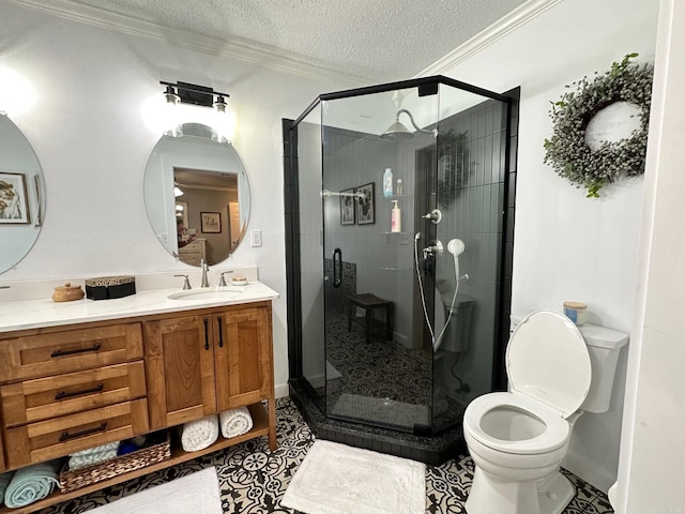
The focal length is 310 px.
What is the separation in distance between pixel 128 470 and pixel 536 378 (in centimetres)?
212

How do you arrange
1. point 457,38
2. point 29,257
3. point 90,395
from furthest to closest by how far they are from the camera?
point 457,38 > point 29,257 > point 90,395

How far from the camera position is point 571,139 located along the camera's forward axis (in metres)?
1.54

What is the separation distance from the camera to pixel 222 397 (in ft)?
5.64

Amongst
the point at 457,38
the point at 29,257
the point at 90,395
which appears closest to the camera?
the point at 90,395

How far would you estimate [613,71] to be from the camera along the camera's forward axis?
4.56 ft

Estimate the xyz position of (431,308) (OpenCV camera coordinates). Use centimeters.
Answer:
(58, 34, 201)

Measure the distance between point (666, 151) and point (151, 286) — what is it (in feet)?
7.55

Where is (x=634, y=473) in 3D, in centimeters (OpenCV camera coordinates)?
(37, 28, 40)

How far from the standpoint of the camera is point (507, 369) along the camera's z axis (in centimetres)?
170

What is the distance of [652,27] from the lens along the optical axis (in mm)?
1302

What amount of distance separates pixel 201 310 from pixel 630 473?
5.45 ft

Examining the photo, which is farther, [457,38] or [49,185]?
[457,38]

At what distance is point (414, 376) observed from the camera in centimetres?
203

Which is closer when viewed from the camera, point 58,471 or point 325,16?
point 58,471

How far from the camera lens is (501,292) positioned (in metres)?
2.06

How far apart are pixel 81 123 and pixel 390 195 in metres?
1.89

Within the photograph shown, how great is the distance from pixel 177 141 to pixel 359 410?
7.01 ft

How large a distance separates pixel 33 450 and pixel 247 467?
97cm

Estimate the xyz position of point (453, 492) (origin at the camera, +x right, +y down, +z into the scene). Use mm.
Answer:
(566, 1200, 1574)

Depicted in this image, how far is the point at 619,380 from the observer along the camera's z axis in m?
1.49

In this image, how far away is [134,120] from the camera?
1.90 meters

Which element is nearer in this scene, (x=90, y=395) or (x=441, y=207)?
(x=90, y=395)
